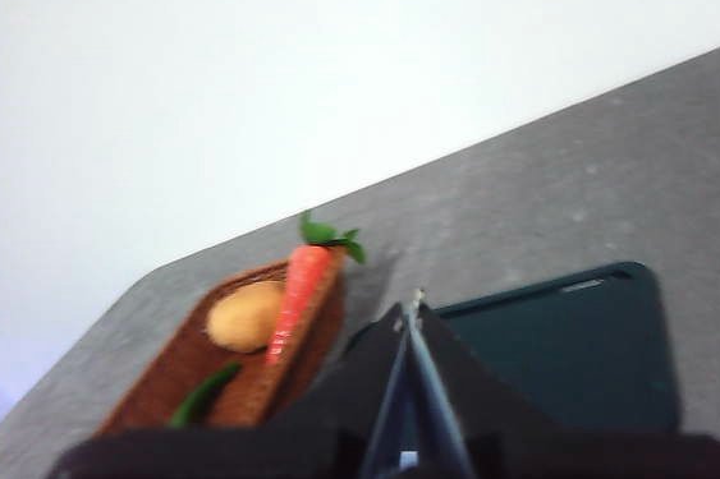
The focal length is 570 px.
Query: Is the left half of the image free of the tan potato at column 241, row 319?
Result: no
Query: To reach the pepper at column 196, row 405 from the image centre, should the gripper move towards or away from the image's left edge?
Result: towards
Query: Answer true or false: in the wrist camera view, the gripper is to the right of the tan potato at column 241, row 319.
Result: true
